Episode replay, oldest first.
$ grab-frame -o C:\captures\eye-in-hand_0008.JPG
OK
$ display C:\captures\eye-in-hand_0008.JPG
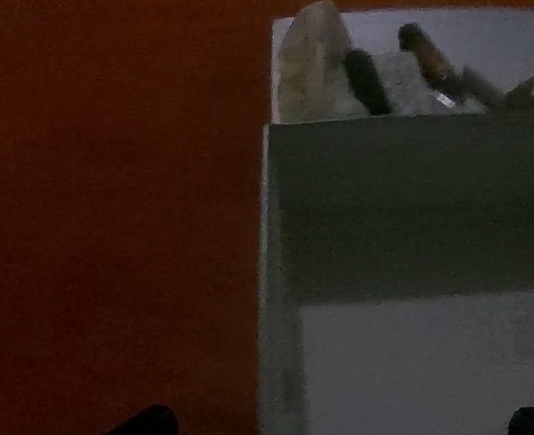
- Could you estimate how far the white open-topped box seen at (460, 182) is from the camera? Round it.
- Close to 43 cm.
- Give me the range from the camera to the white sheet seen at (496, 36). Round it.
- Maybe 55 cm.
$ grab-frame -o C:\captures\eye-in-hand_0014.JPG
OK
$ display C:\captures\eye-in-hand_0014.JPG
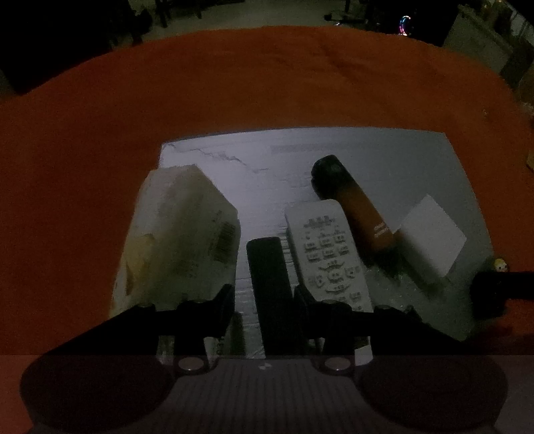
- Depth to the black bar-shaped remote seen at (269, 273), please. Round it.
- It's roughly 16 cm from the lens.
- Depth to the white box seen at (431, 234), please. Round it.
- Roughly 20 cm.
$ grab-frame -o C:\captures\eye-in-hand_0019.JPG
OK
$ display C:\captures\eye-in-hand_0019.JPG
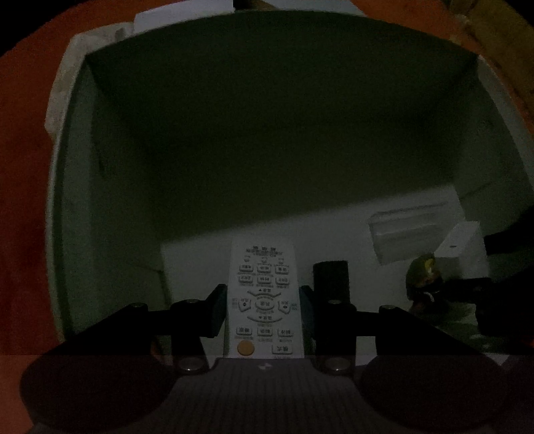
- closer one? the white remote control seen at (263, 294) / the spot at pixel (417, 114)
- It looks like the white remote control seen at (263, 294) is nearer.
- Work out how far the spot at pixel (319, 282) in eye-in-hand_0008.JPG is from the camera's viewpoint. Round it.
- It's 46 cm away.
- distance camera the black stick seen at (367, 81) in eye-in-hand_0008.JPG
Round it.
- Approximately 51 cm.
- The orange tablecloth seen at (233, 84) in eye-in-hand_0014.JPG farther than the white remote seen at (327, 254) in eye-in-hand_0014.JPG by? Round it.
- Roughly 16 cm farther from the camera.
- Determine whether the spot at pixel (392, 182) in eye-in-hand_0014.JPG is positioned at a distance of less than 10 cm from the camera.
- No.
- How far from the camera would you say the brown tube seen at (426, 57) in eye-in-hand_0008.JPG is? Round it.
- I'd say 52 cm.
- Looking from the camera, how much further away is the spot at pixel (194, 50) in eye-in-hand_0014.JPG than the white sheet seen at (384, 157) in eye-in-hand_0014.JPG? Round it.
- 15 cm farther.
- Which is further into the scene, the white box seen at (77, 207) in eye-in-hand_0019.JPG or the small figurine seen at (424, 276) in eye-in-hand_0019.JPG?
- The small figurine is the farther one.
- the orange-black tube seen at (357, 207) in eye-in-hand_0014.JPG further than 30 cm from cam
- No.
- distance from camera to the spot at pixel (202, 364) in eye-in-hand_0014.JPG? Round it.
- I'd estimate 6 cm.
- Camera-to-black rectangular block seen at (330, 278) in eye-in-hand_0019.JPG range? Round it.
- Maybe 19 cm.
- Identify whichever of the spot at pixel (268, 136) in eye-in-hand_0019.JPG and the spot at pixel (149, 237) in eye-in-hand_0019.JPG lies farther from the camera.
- The spot at pixel (268, 136) in eye-in-hand_0019.JPG is deeper.
